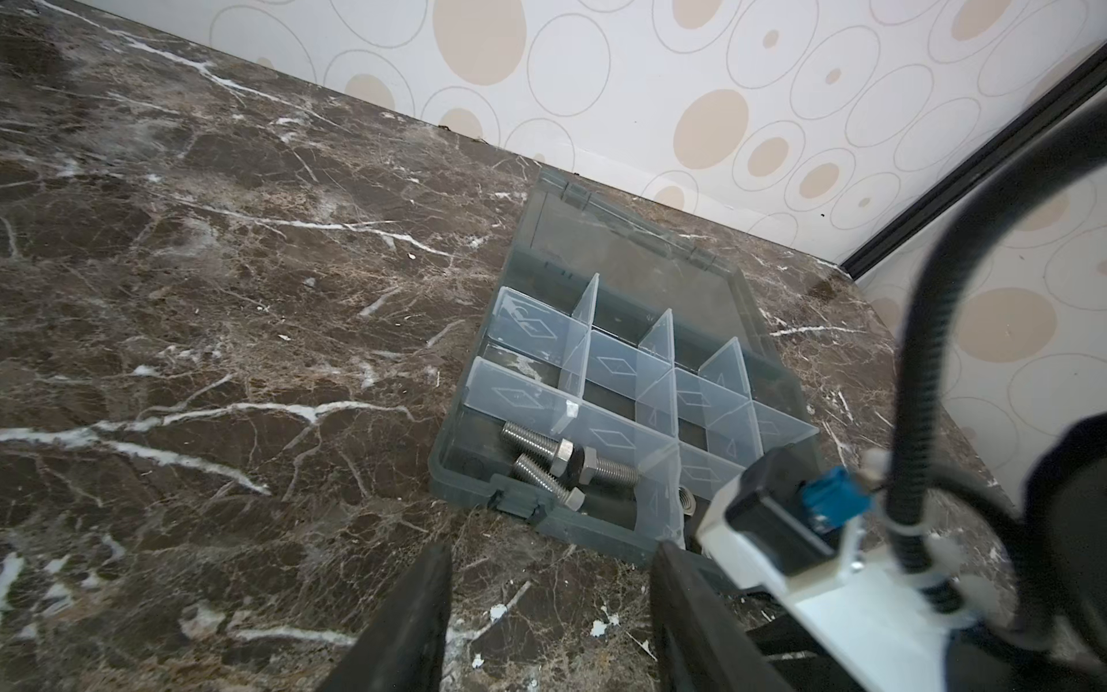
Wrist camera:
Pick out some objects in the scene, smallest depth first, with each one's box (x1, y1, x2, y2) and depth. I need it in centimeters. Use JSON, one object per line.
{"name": "silver metal bolt", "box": [513, 454, 585, 511], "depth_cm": 25.7}
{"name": "silver metal bolt", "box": [501, 422, 574, 477], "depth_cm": 26.1}
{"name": "silver metal bolt", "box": [579, 446, 641, 487], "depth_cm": 26.6}
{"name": "clear plastic organizer box", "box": [461, 274, 817, 546], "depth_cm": 35.4}

